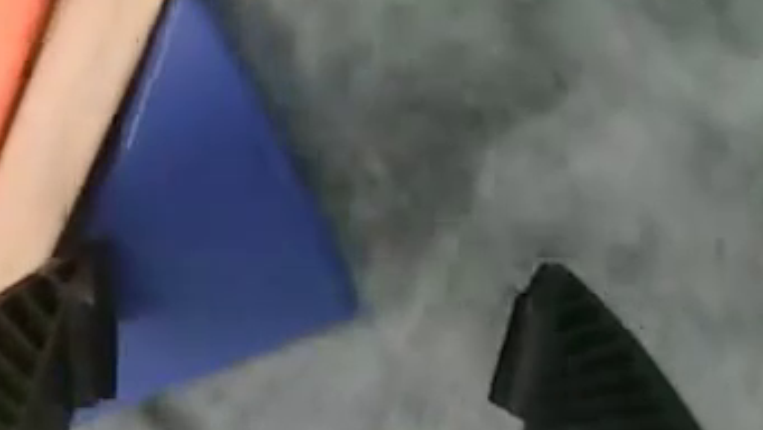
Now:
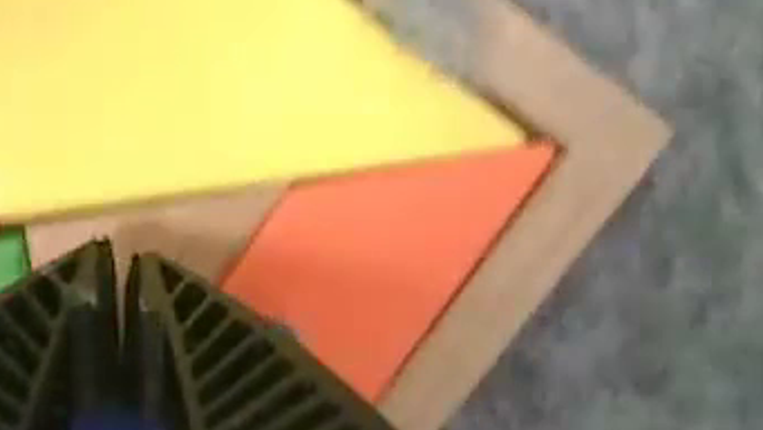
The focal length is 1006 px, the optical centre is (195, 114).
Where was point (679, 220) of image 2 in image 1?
out of view
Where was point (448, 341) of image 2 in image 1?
[13, 184]
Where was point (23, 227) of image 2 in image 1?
out of view
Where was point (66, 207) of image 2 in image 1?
out of view
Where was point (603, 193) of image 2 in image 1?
out of view
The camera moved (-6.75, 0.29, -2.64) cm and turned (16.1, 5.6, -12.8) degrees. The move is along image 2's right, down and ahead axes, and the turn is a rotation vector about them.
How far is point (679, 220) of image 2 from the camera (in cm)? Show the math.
Match in image 1: out of view, so can't triangulate
Depth ≈ 13.9 cm
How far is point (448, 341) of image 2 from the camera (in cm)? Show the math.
Match in image 1: (13, 184)
Lens distortion: small
Without the rotation = (13, 184) rotated by (-16.1, -5.6, 12.8) degrees = (-149, 426)
Shift in x = -149 - 448 = -597 px
Pixels from centre = -149 - 195 = -344 px
Depth = (focal length · move right - pixels from centre · move ahead) / shift = (1006 · (-6.75) - (-344) · (-2.64)) / (-597) = (-6790.5 - 908.16) / (-597) = -7698.66 / (-597) = 12.9 cm
